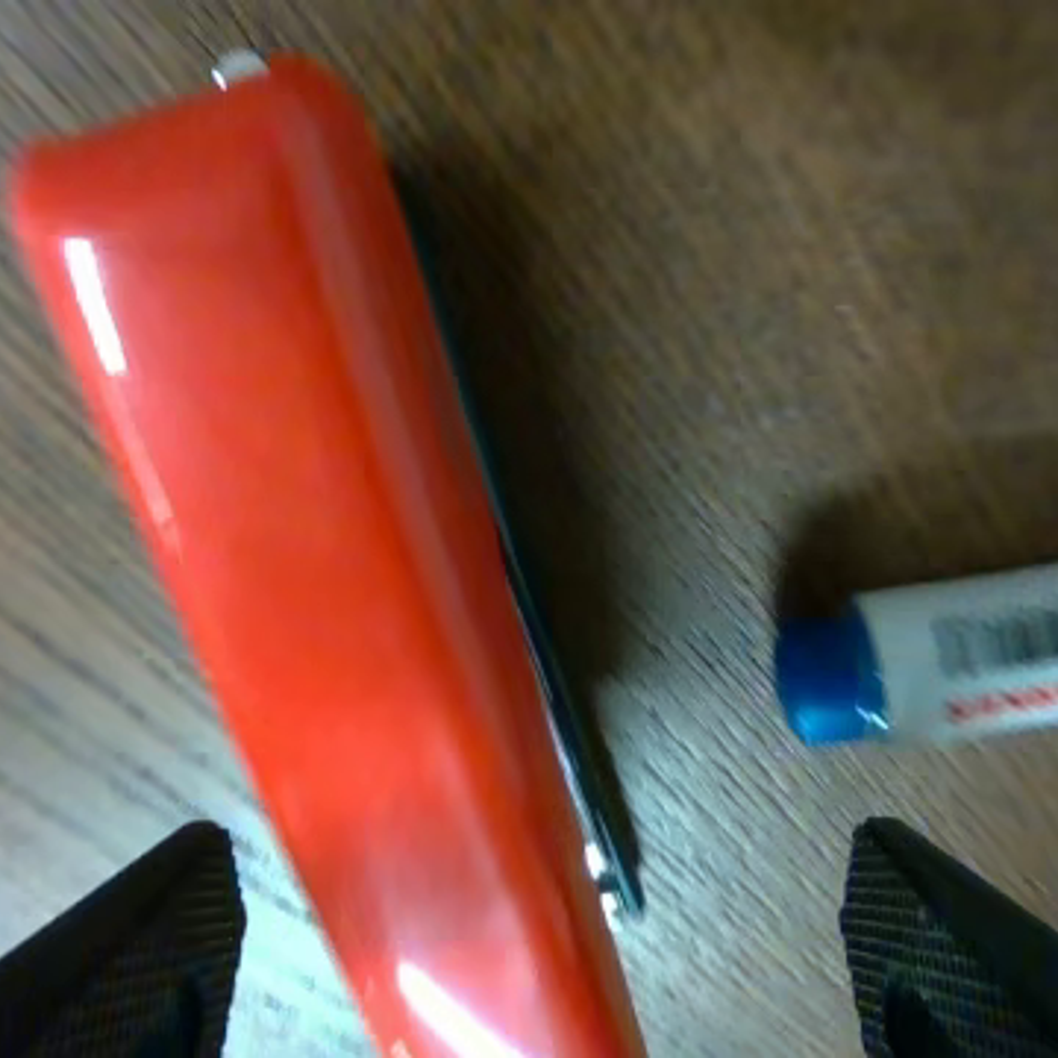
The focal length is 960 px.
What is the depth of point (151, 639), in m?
0.107
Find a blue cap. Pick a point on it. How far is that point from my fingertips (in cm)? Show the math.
Where the fingertips would meet: at (545, 870), depth ≈ 9.5 cm
Blue cap: at (830, 680), depth ≈ 9.3 cm
Forward = object depth − fingertip depth = 9.3 − 9.5 = -0.2 cm
Right of the fingertips ≈ 2.8 cm
Down from the fingertips ≈ -1.9 cm
Straight-line distance = √(forward² + right² + down²) = √((-0.2)² + 2.8² + (-1.9)²) = 3.4 cm
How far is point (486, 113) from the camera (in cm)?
8.2
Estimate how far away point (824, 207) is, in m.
0.086
